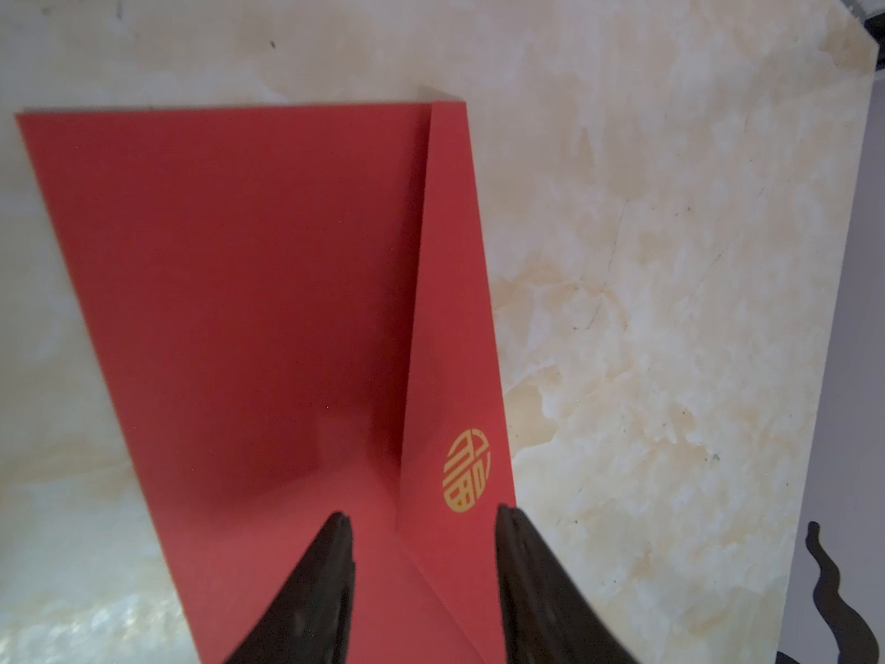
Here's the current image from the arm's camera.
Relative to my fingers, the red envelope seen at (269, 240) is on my left.
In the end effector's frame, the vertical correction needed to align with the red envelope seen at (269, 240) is 60 mm up.
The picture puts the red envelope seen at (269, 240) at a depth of 103 mm.
